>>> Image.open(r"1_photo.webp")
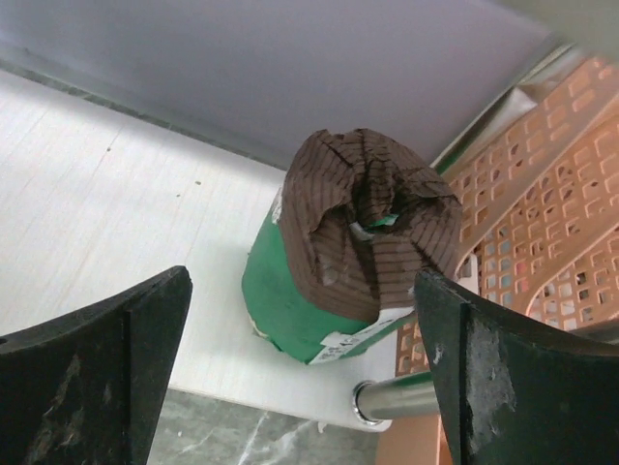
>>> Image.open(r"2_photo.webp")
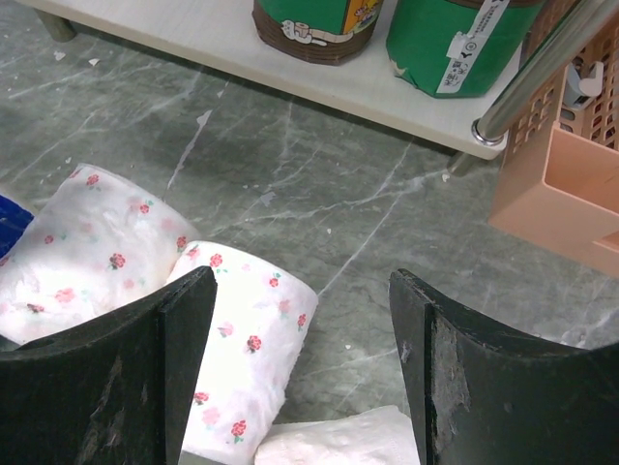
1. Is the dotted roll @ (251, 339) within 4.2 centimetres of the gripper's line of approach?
Nope
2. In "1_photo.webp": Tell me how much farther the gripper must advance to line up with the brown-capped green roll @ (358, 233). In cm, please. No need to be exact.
Roughly 4 centimetres.
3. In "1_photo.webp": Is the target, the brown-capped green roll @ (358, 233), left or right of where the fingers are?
Should be right.
